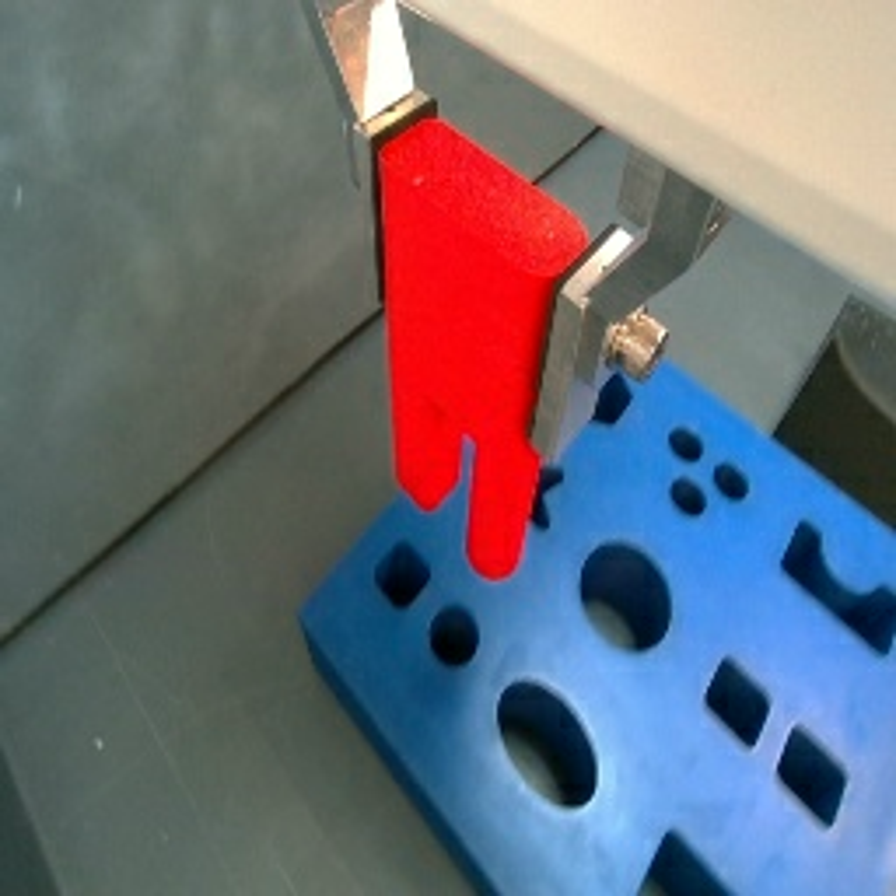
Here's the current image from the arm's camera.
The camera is 28.1 cm above the table.
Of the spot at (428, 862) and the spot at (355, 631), the spot at (428, 862) is lower.
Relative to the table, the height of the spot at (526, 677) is 4.9 cm.
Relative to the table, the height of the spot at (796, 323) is 0.0 cm.
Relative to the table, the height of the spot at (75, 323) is 7.1 cm.
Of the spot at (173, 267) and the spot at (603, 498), the spot at (603, 498) is lower.
